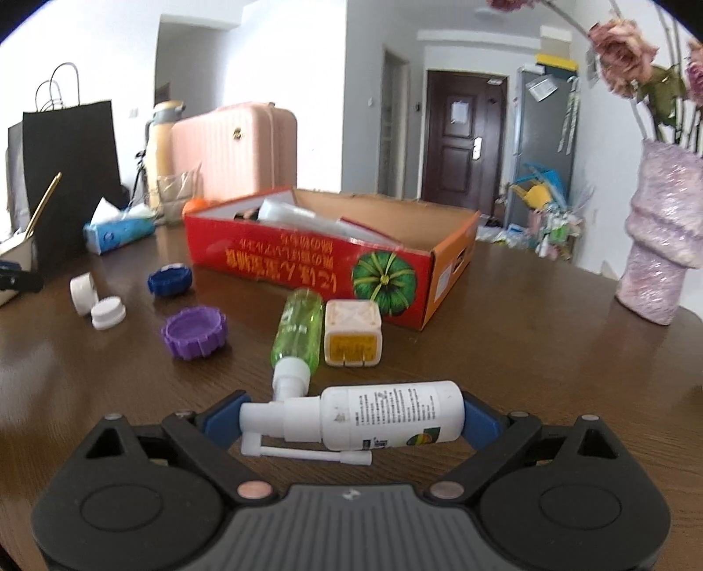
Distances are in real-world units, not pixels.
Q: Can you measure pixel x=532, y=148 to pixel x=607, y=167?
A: 1.35 meters
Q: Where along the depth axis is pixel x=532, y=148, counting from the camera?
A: 2.23 meters
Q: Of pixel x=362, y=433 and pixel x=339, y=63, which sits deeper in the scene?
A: Pixel x=339, y=63
